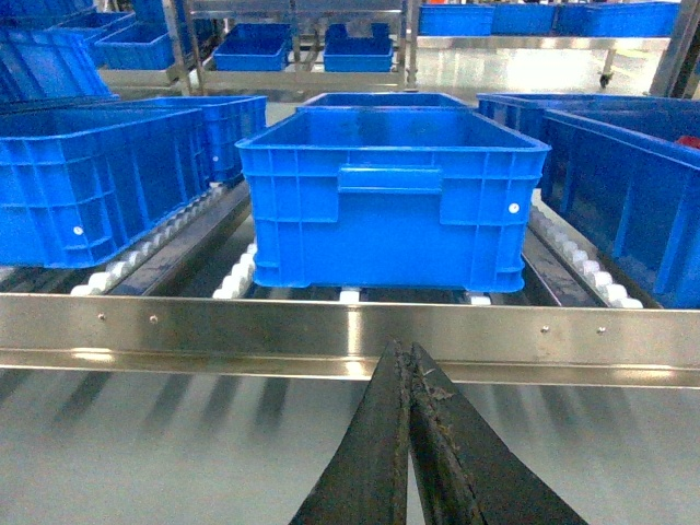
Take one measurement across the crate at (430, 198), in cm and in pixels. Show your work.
True size: about 28.9 cm
Endpoints: (252, 195), (529, 201)
Apparent size = sqrt((529 - 252)^2 + (201 - 195)^2) = 277 px
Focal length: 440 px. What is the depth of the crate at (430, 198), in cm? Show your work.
Depth = focal length * true size / apparent size = 440 * 28.9 / 277 = 45.9 cm
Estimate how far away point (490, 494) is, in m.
0.06
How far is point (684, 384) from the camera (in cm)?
45.9
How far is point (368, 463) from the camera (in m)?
0.07
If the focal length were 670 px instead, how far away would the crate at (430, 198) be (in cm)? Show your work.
Depth = focal length * true size / apparent size = 670 * 28.9 / 277 = 69.9 cm
